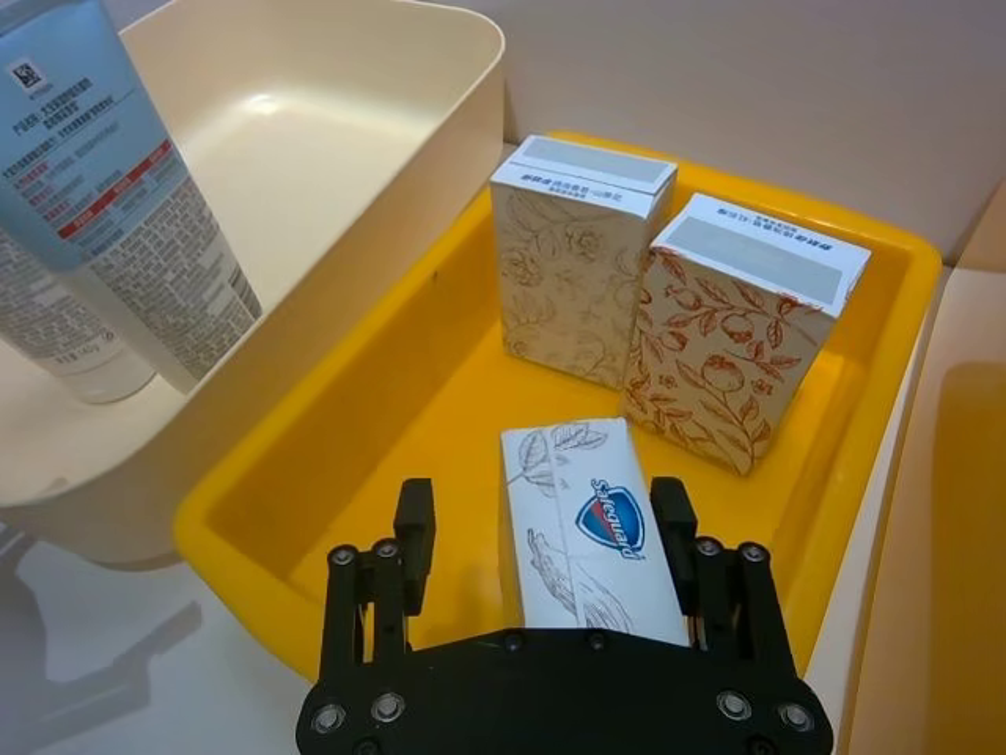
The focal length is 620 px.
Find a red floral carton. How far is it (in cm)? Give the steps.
Location: (730, 329)
Edges: (643, 279), (810, 366)
Size in pixels = √((810 − 643)² + (366 − 279)²) = 188 px
Actual size ≈ 6.1 cm
Depth = focal length × actual size ÷ size in pixels = 620 × 6.1 ÷ 188 = 20.1 cm
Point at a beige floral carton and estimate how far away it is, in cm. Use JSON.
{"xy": [574, 260], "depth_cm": 24.0}
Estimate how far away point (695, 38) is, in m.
0.310
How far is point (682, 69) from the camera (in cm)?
32.6
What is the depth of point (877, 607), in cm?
21.9
